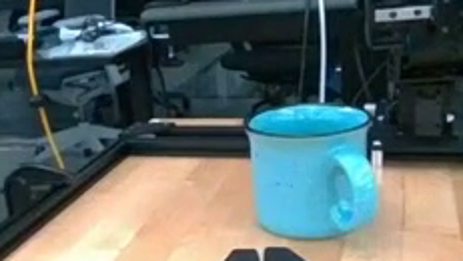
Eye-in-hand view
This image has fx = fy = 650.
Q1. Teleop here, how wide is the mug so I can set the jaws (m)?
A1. Close to 0.097 meters.

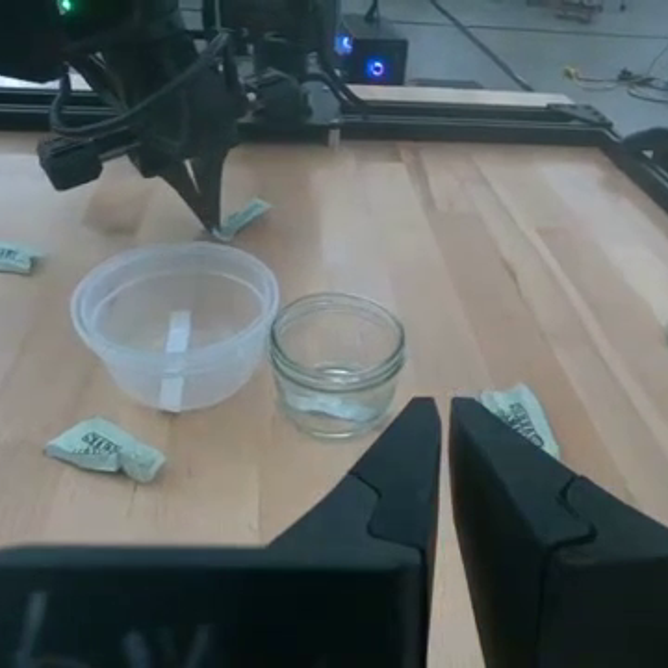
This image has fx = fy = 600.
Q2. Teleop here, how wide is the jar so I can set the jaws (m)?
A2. Close to 0.065 meters.

